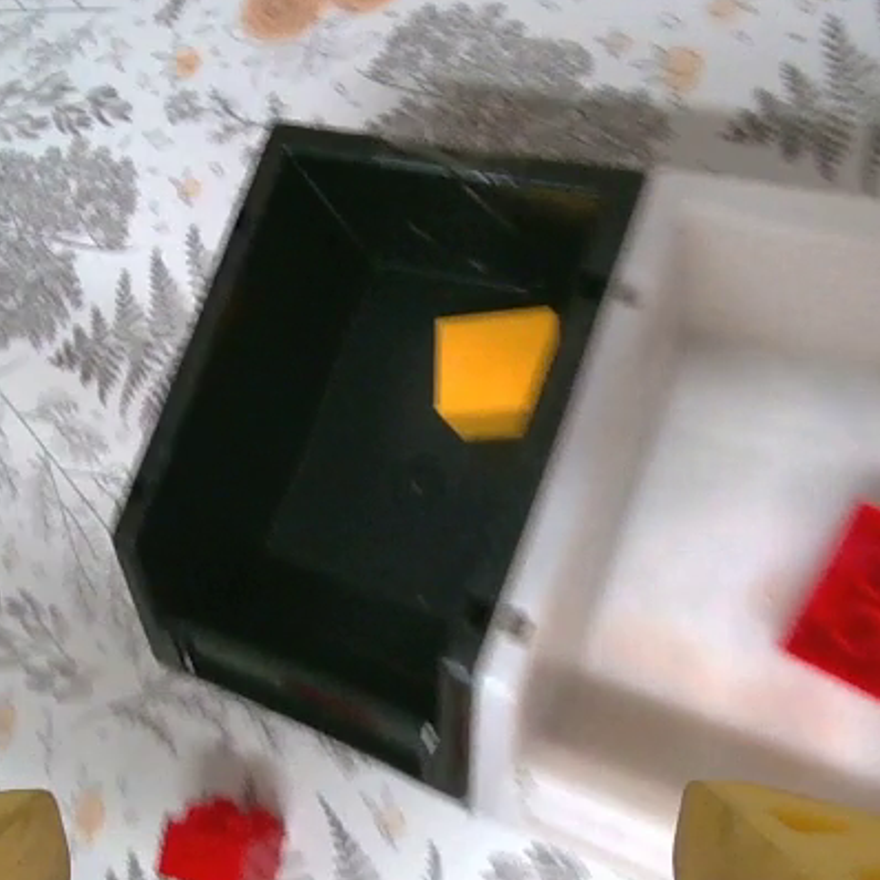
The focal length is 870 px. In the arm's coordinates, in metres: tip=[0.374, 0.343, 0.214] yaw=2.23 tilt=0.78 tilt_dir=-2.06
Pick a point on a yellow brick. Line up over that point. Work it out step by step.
Yellow brick: pixel (498, 370)
Spot straight below the gripper: (583, 759)
Offset right in the image ≈ -0.017 m
Offset up in the image ≈ 0.118 m
Image right, in the arm's axes = (cos(yaw), sin(yaw)) = (cos(2.23), sin(2.23)) = (-0.612, 0.790)
Image up, in the arm's axes = (-sin(yaw), cos(yaw)) = (-0.790, -0.612)
Move = offset right × image right + offset up × image up = -0.017 × (-0.612, 0.790) + 0.118 × (-0.790, -0.612) = (-0.083, -0.086) m
Target = tip + move = (0.374, 0.343) + (-0.083, -0.086) = (0.291, 0.257) m
Distance to move = √((-0.083)² + (-0.086)²) = 0.120 m
Lined up already (within 0.02 m)? 0.120 ≥ 0.02, so no
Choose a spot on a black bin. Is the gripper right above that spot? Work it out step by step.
Black bin: pixel (310, 631)
Spot straight below the gripper: (583, 759)
Offset right in the image ≈ -0.098 m
Offset up in the image ≈ 0.044 m
Image right, in the arm's axes = (cos(yaw), sin(yaw)) = (cos(2.23), sin(2.23)) = (-0.612, 0.790)
Image up, in the arm's axes = (-sin(yaw), cos(yaw)) = (-0.790, -0.612)
Move = offset right × image right + offset up × image up = -0.098 × (-0.612, 0.790) + 0.044 × (-0.790, -0.612) = (0.025, -0.104) m
Target = tip + move = (0.374, 0.343) + (0.025, -0.104) = (0.399, 0.239) m
Distance to move = √(0.025² + (-0.104)²) = 0.107 m
Lined up (within 0.02 m)? 0.107 ≥ 0.02, so no
